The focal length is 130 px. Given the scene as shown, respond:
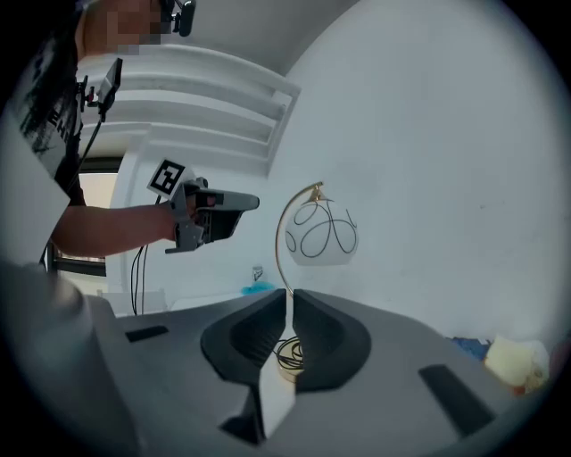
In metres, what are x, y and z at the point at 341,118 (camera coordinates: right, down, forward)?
(0.214, -0.427, 0.427)

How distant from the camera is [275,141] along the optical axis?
33.00 inches

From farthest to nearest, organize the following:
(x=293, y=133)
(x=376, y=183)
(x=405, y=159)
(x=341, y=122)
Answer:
(x=293, y=133) > (x=341, y=122) > (x=376, y=183) > (x=405, y=159)

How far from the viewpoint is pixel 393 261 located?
0.29 meters

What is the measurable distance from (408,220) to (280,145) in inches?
31.25

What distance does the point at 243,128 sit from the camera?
33.66 inches

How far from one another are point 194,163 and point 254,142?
46.1 centimetres

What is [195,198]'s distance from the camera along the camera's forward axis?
0.669 ft

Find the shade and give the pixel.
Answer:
(322,231)

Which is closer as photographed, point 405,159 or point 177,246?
point 177,246

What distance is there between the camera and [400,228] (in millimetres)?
284

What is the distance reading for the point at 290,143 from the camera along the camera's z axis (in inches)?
27.60

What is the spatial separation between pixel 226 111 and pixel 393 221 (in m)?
1.19

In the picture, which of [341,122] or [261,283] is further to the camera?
[261,283]

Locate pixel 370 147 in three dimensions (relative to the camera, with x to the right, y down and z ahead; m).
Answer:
(0.260, -0.244, 0.344)

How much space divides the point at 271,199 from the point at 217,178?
1.169ft

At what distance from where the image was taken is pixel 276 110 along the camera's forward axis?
0.80 metres

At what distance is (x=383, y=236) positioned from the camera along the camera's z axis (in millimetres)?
322
